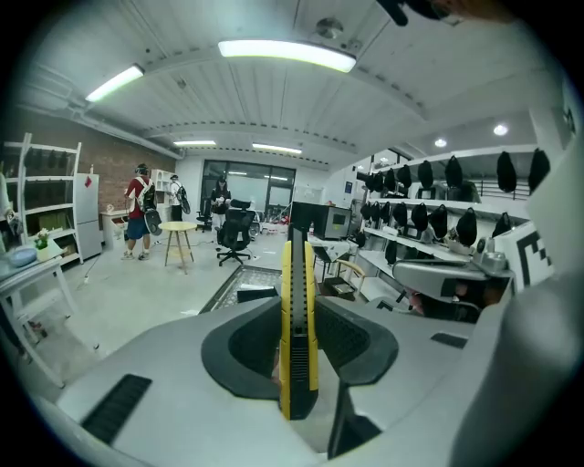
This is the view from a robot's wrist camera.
distance from camera to the knife located at (297, 319): 0.07 m.
camera proximity point (183, 157) vs point (242, 124): Point (242, 124).
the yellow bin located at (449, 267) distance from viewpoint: No yellow bin visible.
Euclidean distance point (373, 201) to point (288, 270): 2.00 m.
